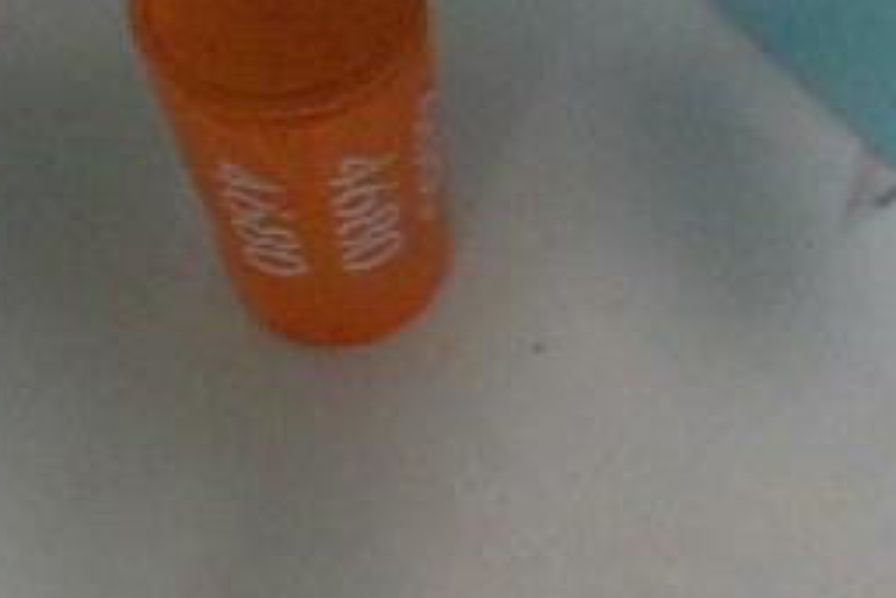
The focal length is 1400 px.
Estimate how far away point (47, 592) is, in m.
0.250
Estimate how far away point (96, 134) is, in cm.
29.3
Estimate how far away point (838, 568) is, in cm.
26.2
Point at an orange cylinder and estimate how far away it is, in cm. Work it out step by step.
Pixel: (281, 36)
Opposite edges: (172, 125), (437, 102)
Apparent size = √((437 − 172)² + (125 − 102)²) = 266 px
True size ≈ 4.2 cm
Distance from the camera = focal length × true size / apparent size = 1400 × 4.2 / 266 = 22.1 cm
